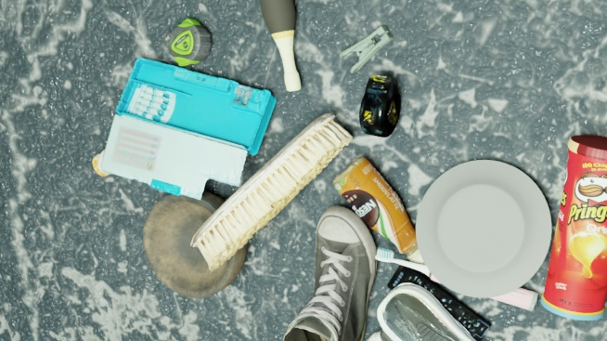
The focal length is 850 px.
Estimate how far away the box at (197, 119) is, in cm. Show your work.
Edge pixels: (116, 108), (257, 152)
Physical size across the line of sight ≈ 21.2 cm
Size in pixels = √((257 − 116)² + (152 − 108)²) = 148 px
Depth = focal length × physical size / size in pixels = 850 × 21.2 / 148 = 121.8 cm
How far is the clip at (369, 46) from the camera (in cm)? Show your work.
Edge pixels: (342, 59), (388, 28)
Physical size across the line of sight ≈ 7.4 cm
Size in pixels = √((388 − 342)² + (59 − 28)²) = 55 px
Depth = focal length × physical size / size in pixels = 850 × 7.4 / 55 = 114.4 cm
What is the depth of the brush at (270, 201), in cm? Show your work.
Edge pixels: (201, 255), (339, 124)
Physical size across the line of sight ≈ 25.9 cm
Size in pixels = √((339 − 201)² + (255 − 124)²) = 190 px
Depth = focal length × physical size / size in pixels = 850 × 25.9 / 190 = 115.9 cm
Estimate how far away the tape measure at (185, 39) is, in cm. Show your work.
Edge pixels: (171, 57), (207, 28)
Physical size across the line of sight ≈ 6.7 cm
Size in pixels = √((207 − 171)² + (57 − 28)²) = 46 px
Depth = focal length × physical size / size in pixels = 850 × 6.7 / 46 = 123.8 cm
